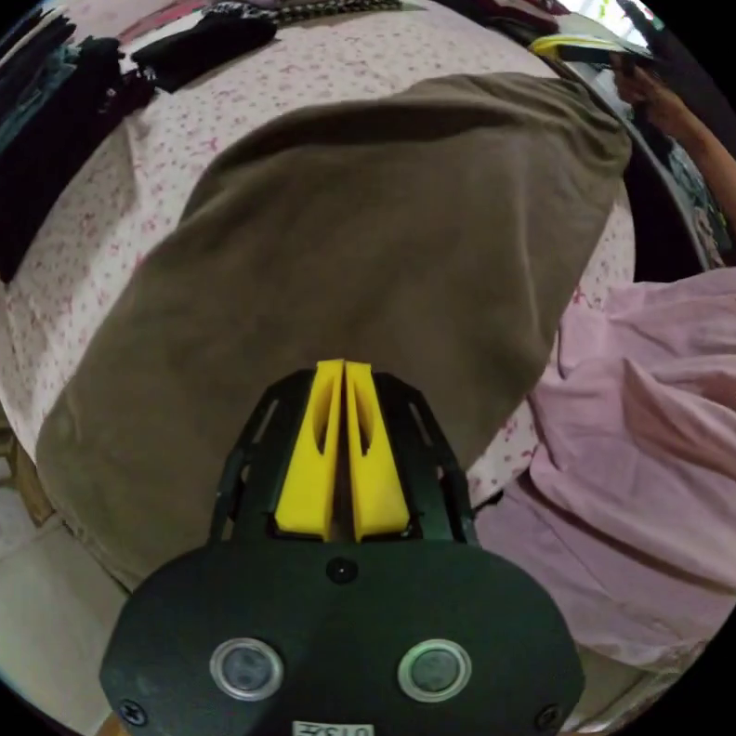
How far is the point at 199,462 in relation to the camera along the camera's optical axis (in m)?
0.20

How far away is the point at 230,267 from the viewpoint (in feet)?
0.71

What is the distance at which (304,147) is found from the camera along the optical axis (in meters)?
0.22

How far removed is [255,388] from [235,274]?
4.37 inches

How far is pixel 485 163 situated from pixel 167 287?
39.1 centimetres

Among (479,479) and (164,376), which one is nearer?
(164,376)

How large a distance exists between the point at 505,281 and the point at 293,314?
0.22m

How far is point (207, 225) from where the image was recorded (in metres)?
0.21

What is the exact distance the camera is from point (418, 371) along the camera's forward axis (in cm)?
24.5

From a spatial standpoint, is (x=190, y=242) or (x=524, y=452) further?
(x=524, y=452)

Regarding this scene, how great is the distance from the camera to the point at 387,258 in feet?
0.79

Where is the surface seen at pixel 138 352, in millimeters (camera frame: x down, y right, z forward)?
(-15, -216, 188)

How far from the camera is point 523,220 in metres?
0.26

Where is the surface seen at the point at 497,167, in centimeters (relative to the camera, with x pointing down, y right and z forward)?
(-25.3, 17.2, 25.6)

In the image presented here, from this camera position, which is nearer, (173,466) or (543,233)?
(173,466)

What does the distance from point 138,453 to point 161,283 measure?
6.56 inches

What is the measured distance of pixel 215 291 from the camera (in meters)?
0.21

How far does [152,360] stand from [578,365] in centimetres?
48.5

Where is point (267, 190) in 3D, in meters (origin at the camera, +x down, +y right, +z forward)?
(-0.185, -0.101, 0.223)

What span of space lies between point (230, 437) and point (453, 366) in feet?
0.72

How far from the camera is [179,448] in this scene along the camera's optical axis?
196 mm
